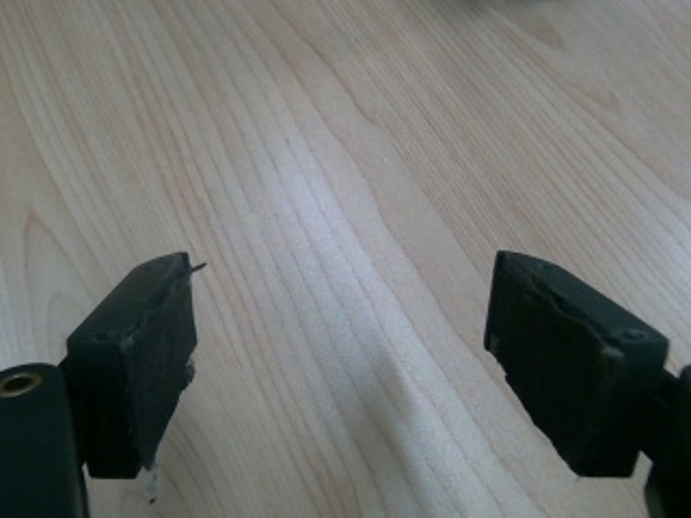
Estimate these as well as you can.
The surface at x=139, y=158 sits seventeen centimetres from the camera.
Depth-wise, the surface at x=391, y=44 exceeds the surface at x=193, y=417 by six centimetres.
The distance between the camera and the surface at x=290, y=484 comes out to thirteen centimetres.
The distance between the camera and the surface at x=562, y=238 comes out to eighteen centimetres.
